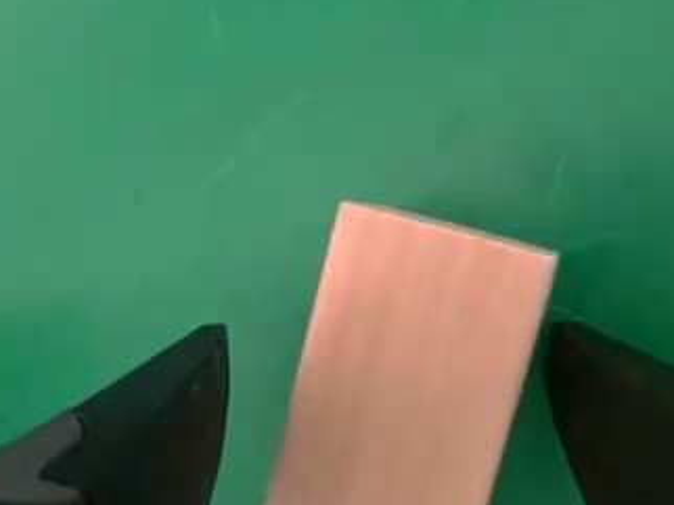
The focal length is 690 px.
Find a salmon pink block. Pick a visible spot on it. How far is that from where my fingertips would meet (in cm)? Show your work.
Where the fingertips would meet: at (386, 354), depth ≈ 10.9 cm
Salmon pink block: at (413, 401), depth ≈ 8.8 cm
Ahead = object depth - fingertip depth = 8.8 - 10.9 = -2.1 cm
Right of the fingertips ≈ 0.1 cm
Down from the fingertips ≈ 0.2 cm
Distance = √(ahead² + right² + down²) = √((-2.1)² + 0.1² + 0.2²) = 2.1 cm
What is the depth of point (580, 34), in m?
0.107
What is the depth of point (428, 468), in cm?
8.7
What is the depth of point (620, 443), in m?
0.084
